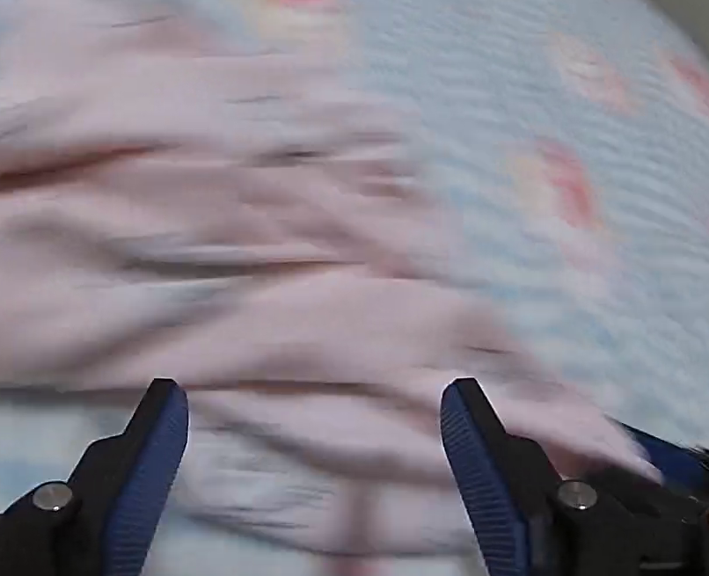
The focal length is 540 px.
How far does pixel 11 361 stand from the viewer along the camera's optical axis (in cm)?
13.1

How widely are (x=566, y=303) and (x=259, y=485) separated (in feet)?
0.793

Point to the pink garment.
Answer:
[236,238]

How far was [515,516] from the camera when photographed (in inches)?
3.04

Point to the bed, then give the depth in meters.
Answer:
(500,18), 0.552 meters

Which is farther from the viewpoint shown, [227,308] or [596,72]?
[596,72]

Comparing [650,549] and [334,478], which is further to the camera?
[334,478]

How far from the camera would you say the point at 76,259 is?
15.5cm

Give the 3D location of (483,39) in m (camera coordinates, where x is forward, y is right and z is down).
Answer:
(0.486, 0.132, -0.243)

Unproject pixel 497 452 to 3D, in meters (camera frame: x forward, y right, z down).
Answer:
(0.093, 0.026, 0.030)

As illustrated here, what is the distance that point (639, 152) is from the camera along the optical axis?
0.561 meters

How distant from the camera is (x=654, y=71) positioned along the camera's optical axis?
2.219ft

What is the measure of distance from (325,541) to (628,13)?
92.1 centimetres

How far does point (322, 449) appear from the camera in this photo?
0.180m

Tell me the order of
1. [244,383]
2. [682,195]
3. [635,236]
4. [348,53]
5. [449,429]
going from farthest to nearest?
[682,195] → [635,236] → [348,53] → [244,383] → [449,429]

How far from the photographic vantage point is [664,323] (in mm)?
394

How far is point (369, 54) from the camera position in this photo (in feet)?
1.106

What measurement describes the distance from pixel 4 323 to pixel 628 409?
1.125ft

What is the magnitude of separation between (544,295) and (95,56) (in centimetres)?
27.9
